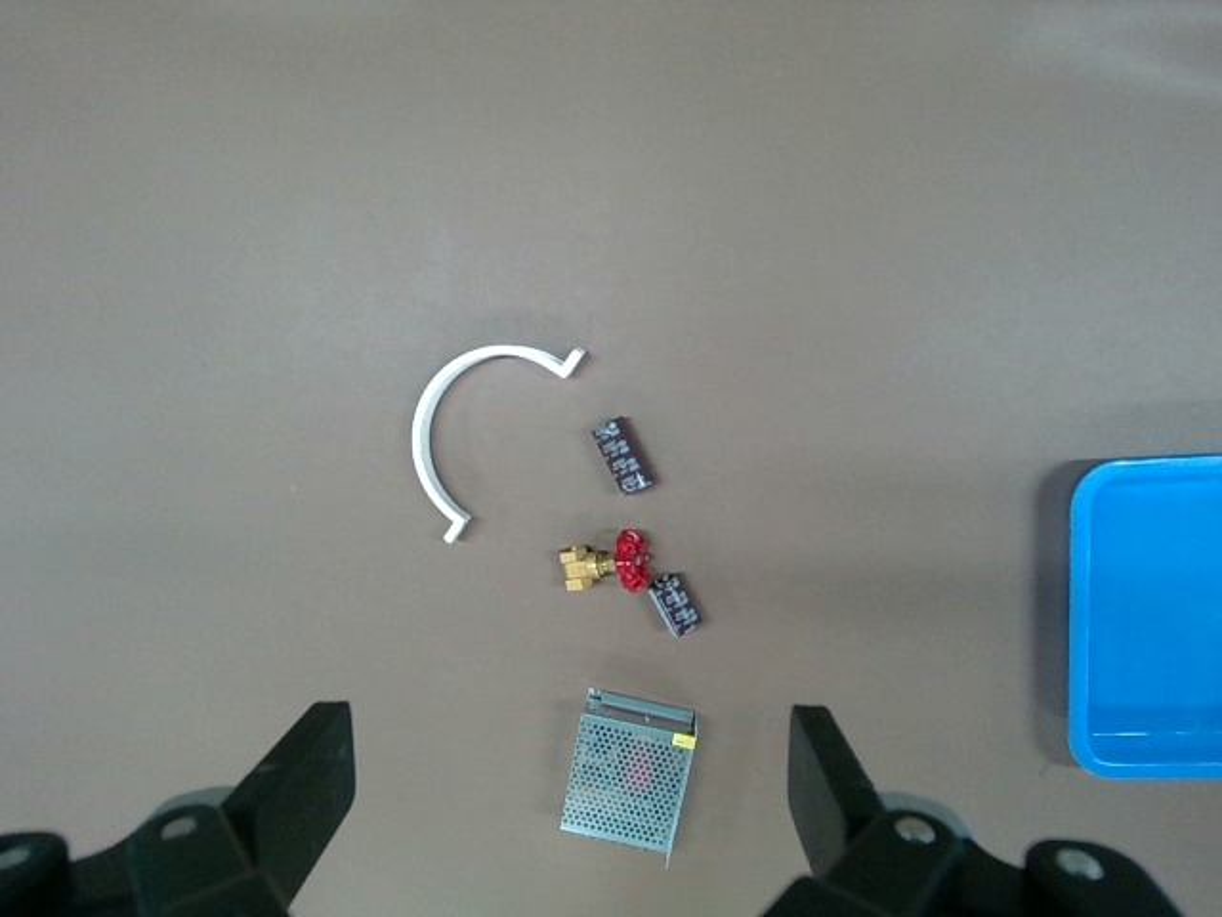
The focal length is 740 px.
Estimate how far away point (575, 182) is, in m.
0.616
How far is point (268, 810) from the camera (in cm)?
11.6
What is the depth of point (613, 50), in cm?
60.2
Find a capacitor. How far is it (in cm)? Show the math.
Pixel: (627, 453)
Edges: (606, 421), (642, 492)
Size in the image = sqrt((642 - 606)^2 + (492 - 421)^2) = 80 px
Actual size ≈ 6.6 cm
Distance from the camera = focal length * actual size / size in the image = 740 * 6.6 / 80 = 61.0 cm
